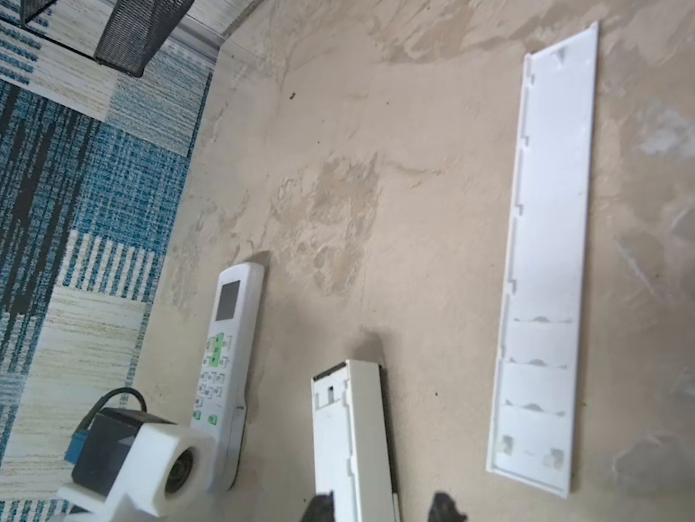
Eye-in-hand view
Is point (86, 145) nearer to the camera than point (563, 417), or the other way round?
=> Point (563, 417).
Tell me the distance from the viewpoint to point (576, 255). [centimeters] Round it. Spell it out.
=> Fourteen centimetres.
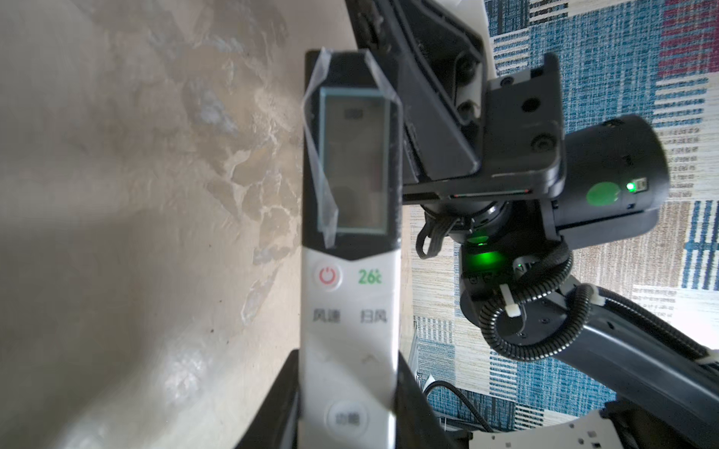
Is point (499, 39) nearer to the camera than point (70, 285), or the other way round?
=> Point (70, 285).
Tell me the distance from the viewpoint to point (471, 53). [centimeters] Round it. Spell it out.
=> Eleven centimetres.
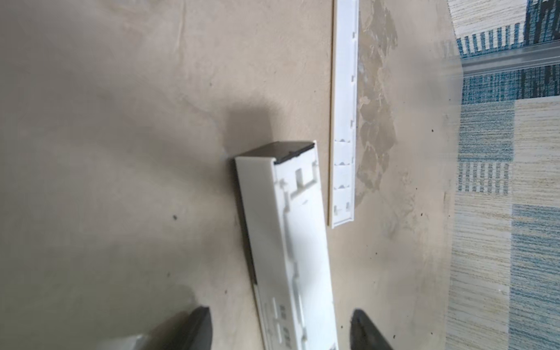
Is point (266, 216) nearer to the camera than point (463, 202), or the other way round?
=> Point (266, 216).
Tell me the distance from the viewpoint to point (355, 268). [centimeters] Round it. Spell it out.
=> Twenty centimetres.
